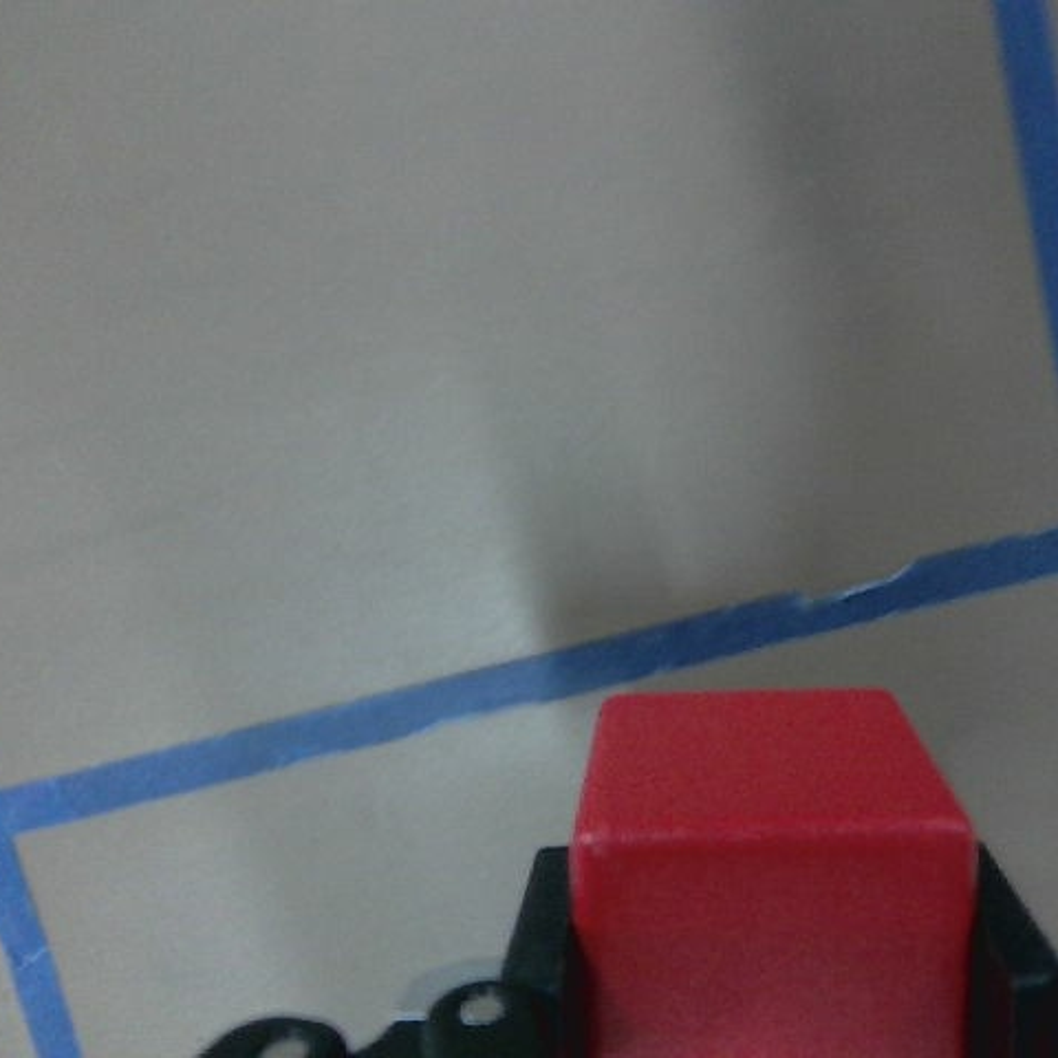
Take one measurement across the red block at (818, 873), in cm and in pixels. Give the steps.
Physical span: about 5.0 cm
Opposite edges: (571, 873), (973, 873)
Apparent span = 973 - 571 = 402 px
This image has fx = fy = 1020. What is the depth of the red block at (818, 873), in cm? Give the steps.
Distance = focal length * physical span / apparent span = 1020 * 5.0 / 402 = 12.7 cm
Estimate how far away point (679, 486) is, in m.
0.22
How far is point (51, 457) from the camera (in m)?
0.22
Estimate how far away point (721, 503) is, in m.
0.22
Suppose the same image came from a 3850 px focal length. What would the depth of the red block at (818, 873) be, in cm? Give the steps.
Distance = focal length * physical span / apparent span = 3850 * 5.0 / 402 = 47.9 cm
